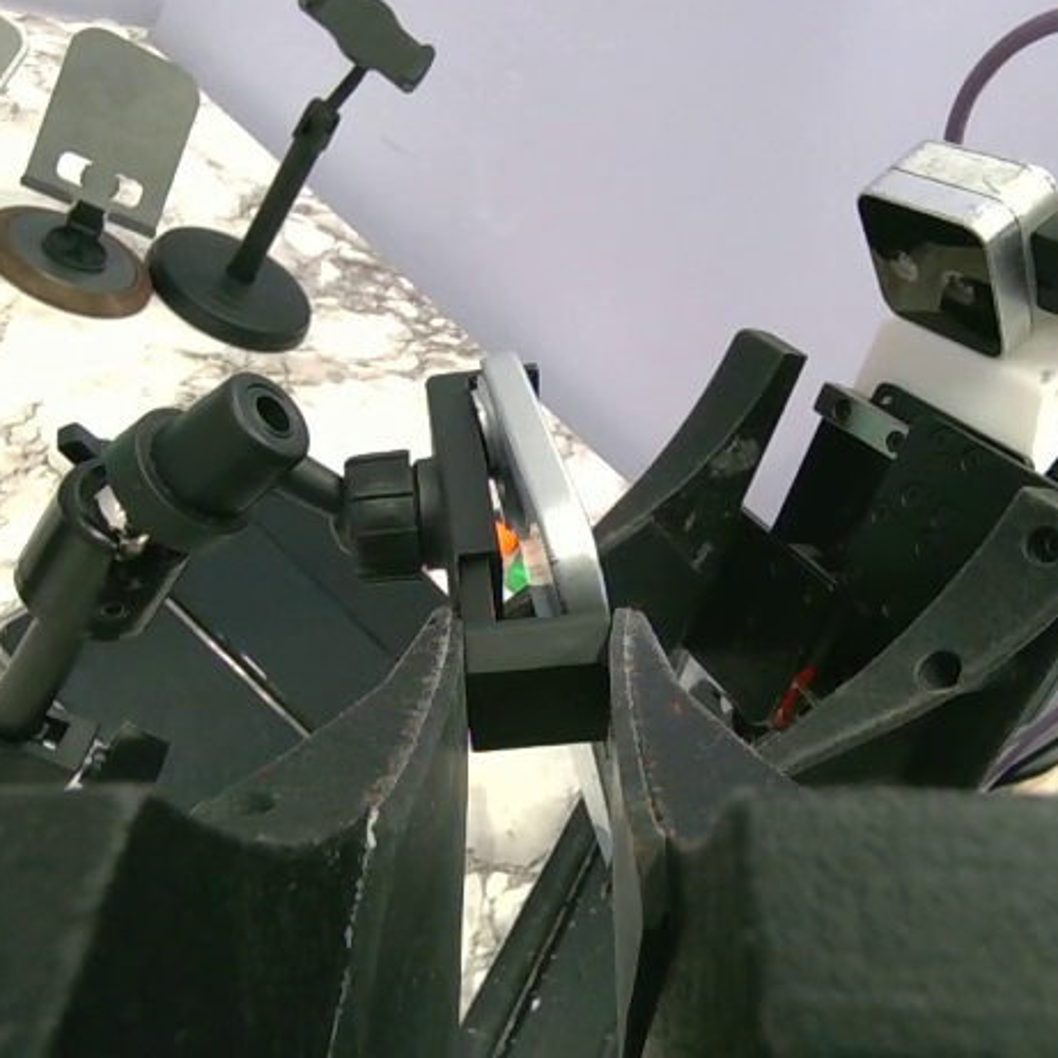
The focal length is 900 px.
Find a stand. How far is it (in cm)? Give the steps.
Position in the image: (219, 283)
Endpoints: (206, 331), (389, 13)
Size in the image = sqrt((389 - 206)^2 + (331 - 13)^2) = 367 px
True size ≈ 22.5 cm
Distance from the camera = focal length * true size / size in the image = 900 * 22.5 / 367 = 55.2 cm
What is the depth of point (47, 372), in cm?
47.7
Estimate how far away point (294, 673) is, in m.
0.435
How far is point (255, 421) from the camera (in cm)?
15.7
